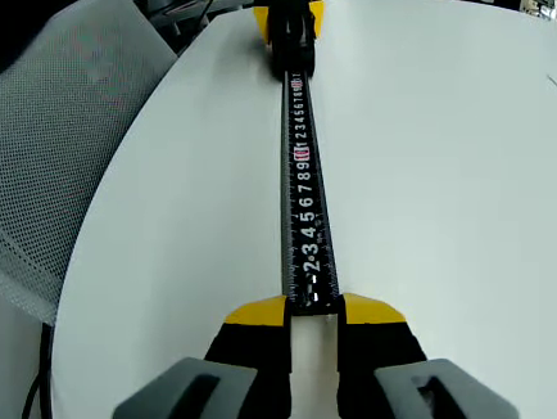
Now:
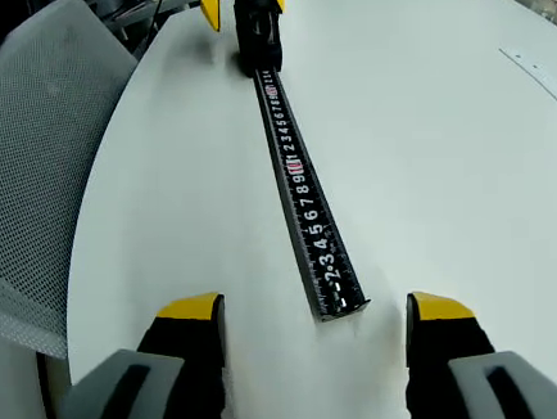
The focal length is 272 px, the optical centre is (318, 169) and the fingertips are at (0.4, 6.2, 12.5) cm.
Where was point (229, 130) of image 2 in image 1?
[250, 131]
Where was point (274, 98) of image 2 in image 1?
[297, 91]
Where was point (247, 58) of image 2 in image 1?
[280, 61]
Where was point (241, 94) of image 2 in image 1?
[270, 96]
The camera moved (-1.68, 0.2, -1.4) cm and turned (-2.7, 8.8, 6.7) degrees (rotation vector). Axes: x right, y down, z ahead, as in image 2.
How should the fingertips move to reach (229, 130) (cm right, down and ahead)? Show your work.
In image 1: (250, 131)
Lens distortion: too large to triangulate
Depth by eye: about 23.1 cm
Right of the camera: about -8.0 cm
Down from the camera: about -3.4 cm
Offset = (right, down, depth) - fingertips = (-8.0, -3.4, 23.1) - (0.4, 6.2, 12.5) = (-8.4, -9.6, 10.6) cm
If I closed now, would that point be between the fingertips? no
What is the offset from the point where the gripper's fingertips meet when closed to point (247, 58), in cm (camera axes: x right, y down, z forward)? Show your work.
In image 1: (280, 61)
Lens distortion: too large to triangulate
Depth by eye: about 27.8 cm
Right of the camera: about -8.0 cm
Down from the camera: about -12.3 cm
Offset = (right, down, depth) - fingertips = (-8.0, -12.3, 27.8) - (0.4, 6.2, 12.5) = (-8.4, -18.5, 15.3) cm
If I closed now, would that point be between the fingertips? no
